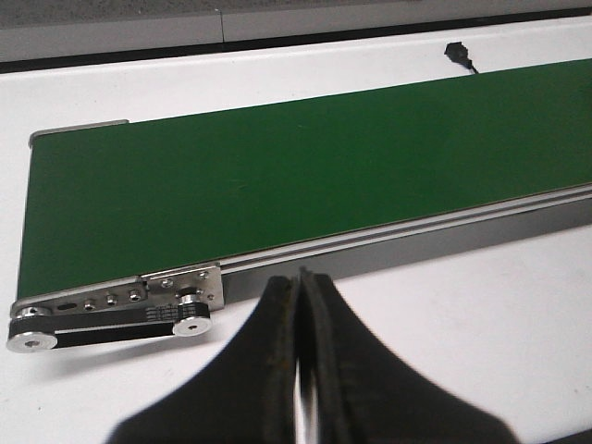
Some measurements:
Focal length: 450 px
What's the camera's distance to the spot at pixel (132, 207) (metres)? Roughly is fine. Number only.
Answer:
0.34
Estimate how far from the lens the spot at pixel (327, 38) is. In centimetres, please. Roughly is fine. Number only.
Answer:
60
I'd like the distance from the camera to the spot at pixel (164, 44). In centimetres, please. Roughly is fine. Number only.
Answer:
56
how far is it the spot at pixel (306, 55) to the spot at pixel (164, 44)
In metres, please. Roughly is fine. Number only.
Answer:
0.18
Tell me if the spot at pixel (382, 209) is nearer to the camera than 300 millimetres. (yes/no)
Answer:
No
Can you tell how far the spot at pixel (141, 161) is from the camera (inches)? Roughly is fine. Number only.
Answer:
15
